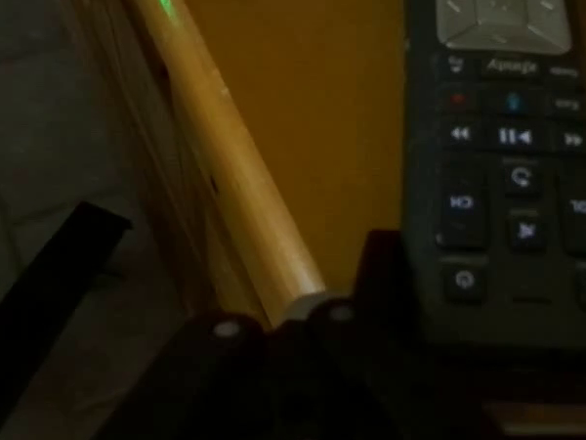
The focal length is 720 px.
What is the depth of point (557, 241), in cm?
14.8
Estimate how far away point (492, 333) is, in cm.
13.6
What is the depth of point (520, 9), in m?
0.178
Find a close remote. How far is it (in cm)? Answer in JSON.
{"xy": [509, 218], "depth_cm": 14.9}
